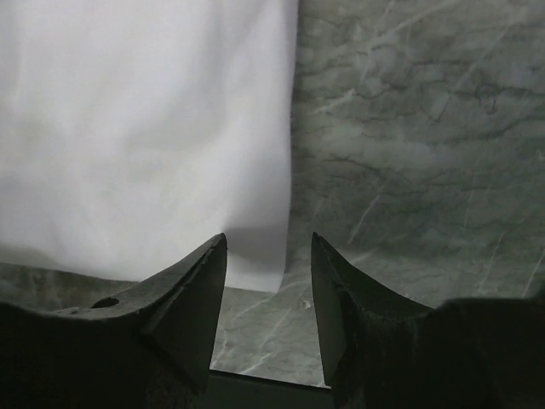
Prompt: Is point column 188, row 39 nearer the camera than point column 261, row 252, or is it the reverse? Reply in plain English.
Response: It looks like point column 188, row 39 is nearer.

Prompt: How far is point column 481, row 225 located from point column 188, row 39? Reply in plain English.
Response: ~15.3 cm

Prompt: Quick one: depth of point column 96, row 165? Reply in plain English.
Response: Around 14.6 cm.

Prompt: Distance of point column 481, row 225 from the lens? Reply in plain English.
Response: I'd say 16.1 cm.

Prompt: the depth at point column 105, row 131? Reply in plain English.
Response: 13.7 cm.

